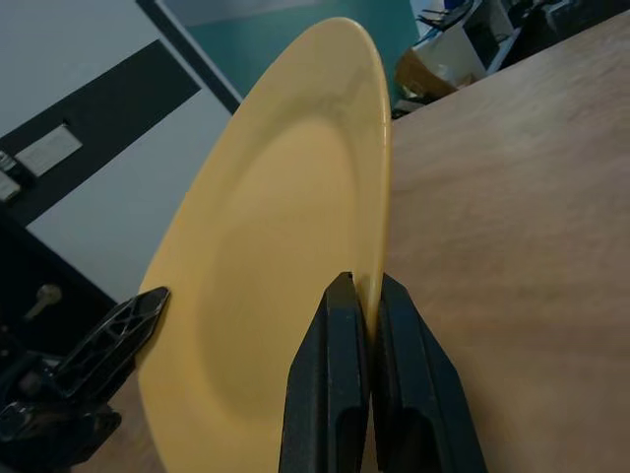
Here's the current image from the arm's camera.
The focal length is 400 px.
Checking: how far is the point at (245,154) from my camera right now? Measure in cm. 22.2 centimeters.
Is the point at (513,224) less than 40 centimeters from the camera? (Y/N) Y.
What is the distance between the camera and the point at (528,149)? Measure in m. 0.338 meters.
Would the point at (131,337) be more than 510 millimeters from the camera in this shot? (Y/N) N.
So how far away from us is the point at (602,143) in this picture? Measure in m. 0.284 meters.
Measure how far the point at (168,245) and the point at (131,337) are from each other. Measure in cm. 6.3 centimeters.
